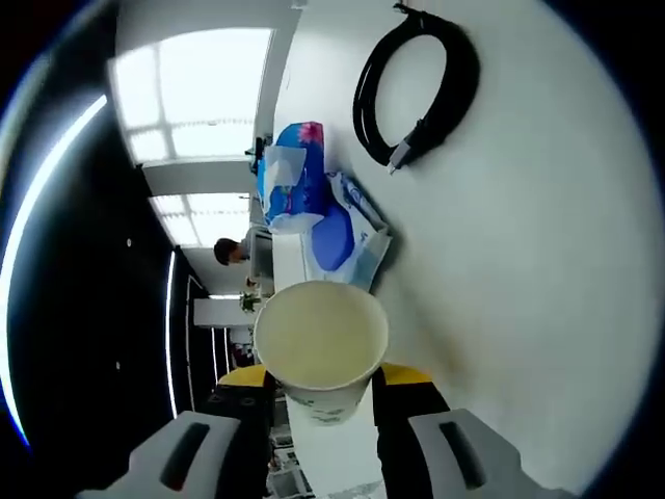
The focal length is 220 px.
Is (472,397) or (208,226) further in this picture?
(208,226)

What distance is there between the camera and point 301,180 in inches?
9.66

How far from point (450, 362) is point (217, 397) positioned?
0.389 ft

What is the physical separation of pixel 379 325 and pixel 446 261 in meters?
0.051

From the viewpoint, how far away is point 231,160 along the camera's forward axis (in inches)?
96.89

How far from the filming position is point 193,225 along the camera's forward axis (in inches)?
141.05

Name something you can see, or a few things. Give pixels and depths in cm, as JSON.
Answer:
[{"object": "cup", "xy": [320, 343], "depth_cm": 9.7}]

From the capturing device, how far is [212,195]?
3.065 m

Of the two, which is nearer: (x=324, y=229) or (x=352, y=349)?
(x=352, y=349)

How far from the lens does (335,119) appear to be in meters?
0.268

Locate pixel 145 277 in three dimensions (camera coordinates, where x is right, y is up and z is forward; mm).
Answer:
(-3284, -279, 2842)

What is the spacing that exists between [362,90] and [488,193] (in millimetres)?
156

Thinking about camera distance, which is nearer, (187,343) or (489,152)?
(489,152)

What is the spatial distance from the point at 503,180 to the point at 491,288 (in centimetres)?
5.0

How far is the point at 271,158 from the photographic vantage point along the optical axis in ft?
0.837

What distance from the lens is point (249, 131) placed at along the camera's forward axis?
2.165 m

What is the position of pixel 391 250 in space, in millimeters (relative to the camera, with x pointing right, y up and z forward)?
(45, 8, 160)

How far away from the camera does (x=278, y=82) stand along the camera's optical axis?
1.615 metres
